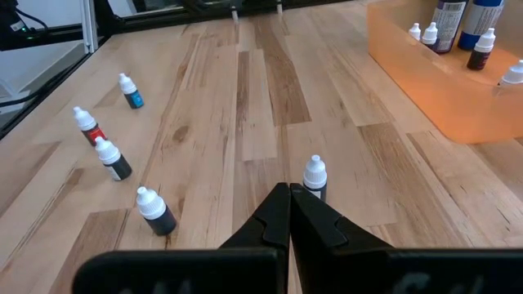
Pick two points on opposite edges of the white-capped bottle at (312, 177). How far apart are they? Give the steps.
Real span: about 1.7 cm
Edges: (303, 177), (326, 177)
Apparent span = 326 - 303 = 23 px
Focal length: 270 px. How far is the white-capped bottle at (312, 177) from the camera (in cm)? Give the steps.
Distance = focal length * real span / apparent span = 270 * 1.7 / 23 = 20.0 cm
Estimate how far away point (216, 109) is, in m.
0.344
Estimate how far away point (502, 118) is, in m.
0.226
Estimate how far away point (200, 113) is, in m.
0.342
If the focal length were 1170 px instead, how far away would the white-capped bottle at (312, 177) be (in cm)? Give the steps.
Distance = focal length * real span / apparent span = 1170 * 1.7 / 23 = 86.5 cm
